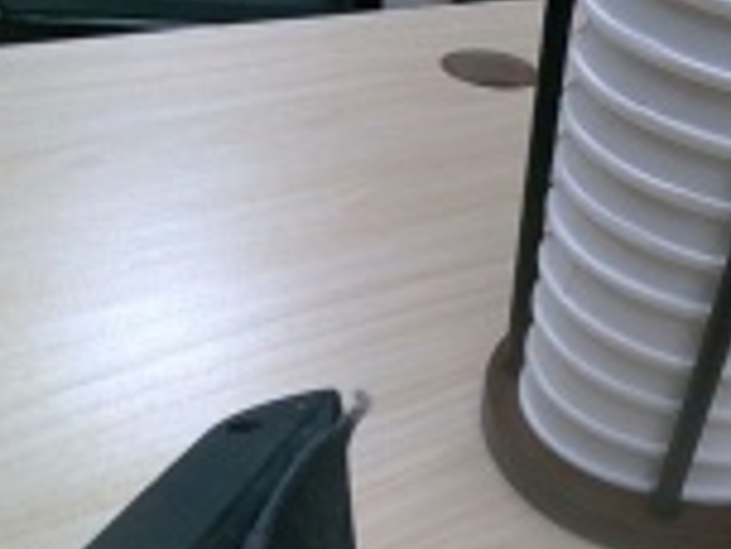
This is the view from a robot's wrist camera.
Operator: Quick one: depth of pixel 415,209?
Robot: 15.6 inches
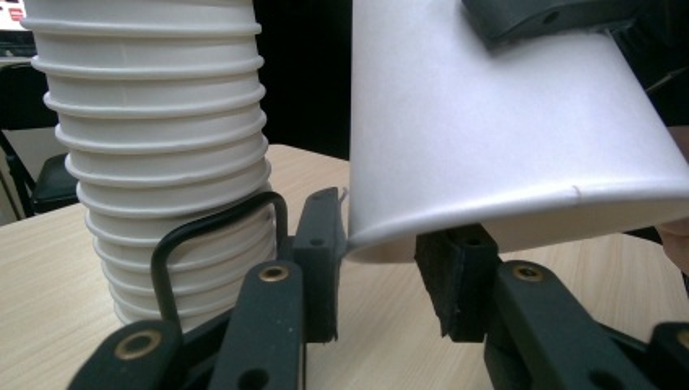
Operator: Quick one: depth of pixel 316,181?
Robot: 20.2 inches
